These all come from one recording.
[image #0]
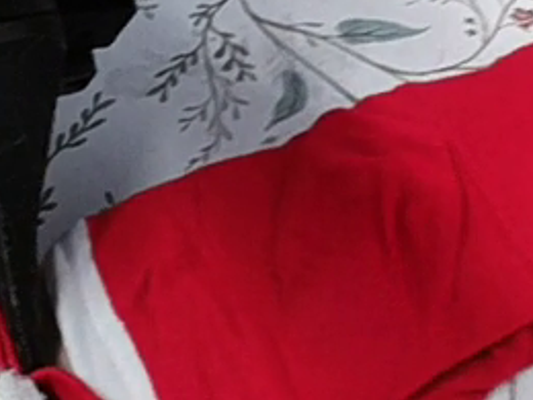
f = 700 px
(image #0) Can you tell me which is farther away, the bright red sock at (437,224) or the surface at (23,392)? bright red sock at (437,224)
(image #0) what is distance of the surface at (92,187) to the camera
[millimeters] 198
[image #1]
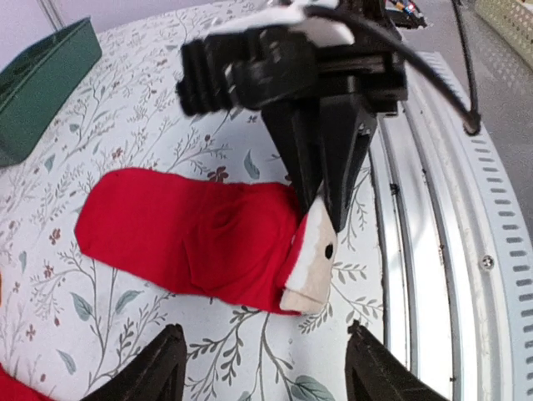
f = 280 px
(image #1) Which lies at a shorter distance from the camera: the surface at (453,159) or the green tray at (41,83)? surface at (453,159)
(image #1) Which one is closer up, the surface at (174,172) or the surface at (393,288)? surface at (393,288)
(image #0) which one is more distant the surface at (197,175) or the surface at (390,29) surface at (390,29)
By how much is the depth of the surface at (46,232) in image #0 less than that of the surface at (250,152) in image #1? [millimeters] 46
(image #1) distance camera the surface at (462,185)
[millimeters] 186
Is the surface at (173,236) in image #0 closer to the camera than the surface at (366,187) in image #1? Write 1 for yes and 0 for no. 1
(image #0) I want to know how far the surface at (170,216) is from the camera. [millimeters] 173
